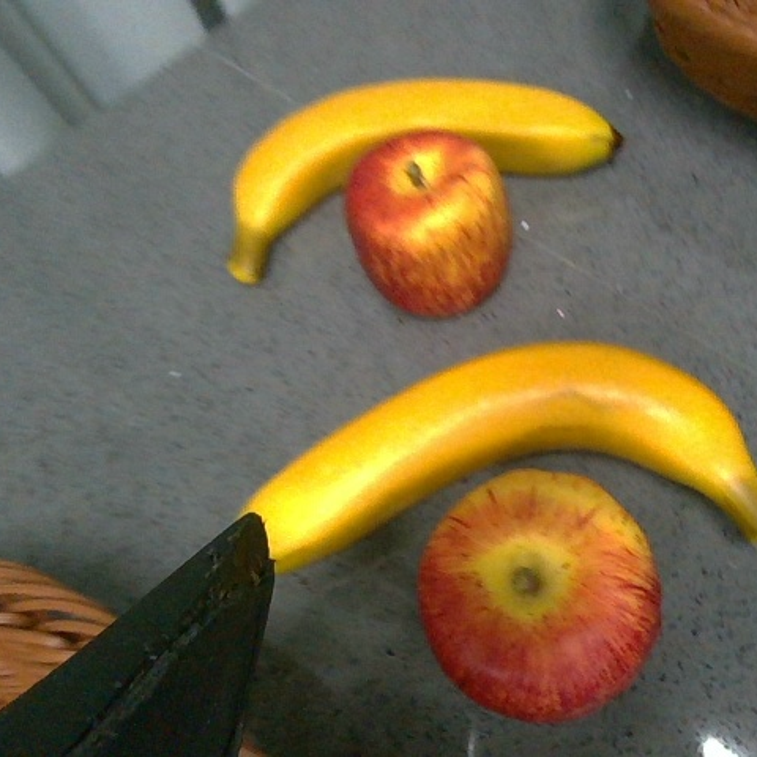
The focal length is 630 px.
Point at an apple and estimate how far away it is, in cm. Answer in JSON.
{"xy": [541, 587], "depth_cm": 16.9}
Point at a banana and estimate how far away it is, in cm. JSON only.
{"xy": [510, 402], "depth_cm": 21.9}
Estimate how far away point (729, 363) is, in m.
0.257
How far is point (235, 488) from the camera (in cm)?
25.9
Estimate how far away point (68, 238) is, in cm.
34.4
